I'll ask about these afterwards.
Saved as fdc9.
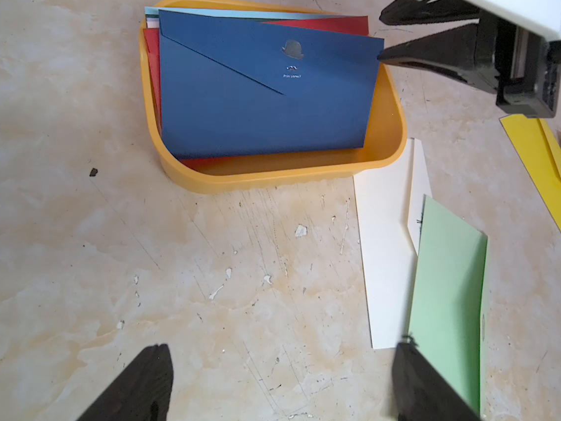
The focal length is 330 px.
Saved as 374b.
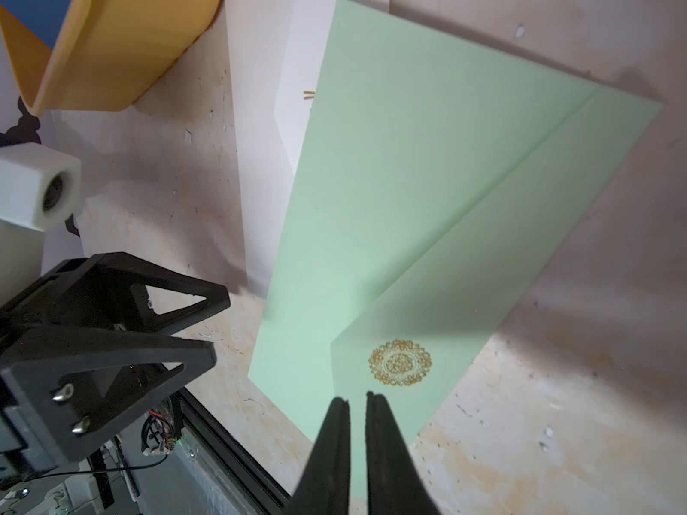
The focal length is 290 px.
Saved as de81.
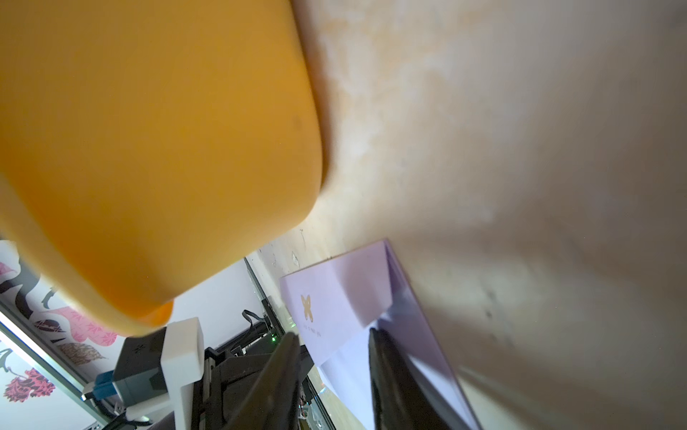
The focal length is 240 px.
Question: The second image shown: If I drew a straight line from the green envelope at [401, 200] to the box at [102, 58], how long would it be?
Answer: I get 7.8 inches.

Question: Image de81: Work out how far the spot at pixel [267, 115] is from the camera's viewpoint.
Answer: Close to 2.4 inches.

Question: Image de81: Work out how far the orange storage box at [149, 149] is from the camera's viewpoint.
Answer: Approximately 1.9 inches.

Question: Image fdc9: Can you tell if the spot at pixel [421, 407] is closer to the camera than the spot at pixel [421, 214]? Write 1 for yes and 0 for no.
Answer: 1

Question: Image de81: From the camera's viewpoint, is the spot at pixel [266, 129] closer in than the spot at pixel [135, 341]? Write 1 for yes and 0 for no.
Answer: 1

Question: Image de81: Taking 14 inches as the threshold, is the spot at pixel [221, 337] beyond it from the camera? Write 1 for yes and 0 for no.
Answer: 1

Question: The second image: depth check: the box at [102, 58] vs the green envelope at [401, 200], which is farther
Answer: I think the box.

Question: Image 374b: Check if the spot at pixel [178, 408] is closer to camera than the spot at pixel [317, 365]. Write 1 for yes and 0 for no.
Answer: 0

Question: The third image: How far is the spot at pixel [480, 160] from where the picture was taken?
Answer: Looks like 1.6 inches.

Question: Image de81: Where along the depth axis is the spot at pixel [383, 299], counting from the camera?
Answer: Maybe 3.1 inches.

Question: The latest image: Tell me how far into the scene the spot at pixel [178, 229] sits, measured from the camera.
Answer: 2.3 inches, roughly.

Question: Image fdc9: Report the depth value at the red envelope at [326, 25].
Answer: Maybe 11.9 inches.

